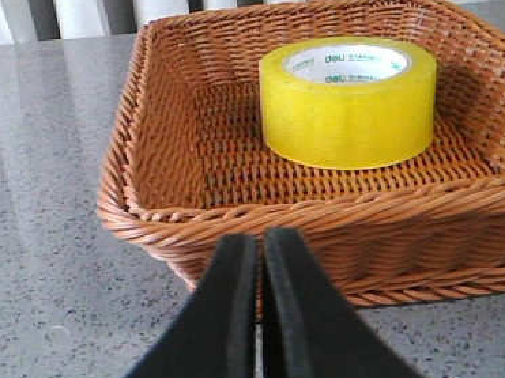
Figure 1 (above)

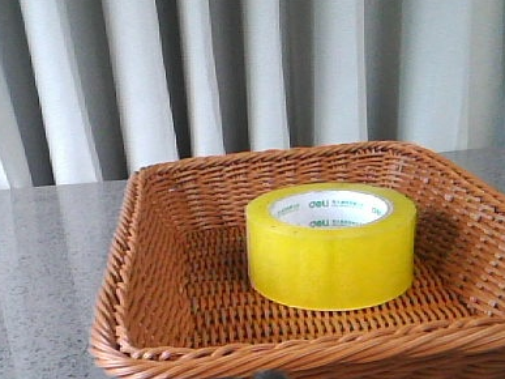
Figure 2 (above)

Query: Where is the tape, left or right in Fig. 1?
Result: Right.
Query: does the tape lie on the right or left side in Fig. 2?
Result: Right.
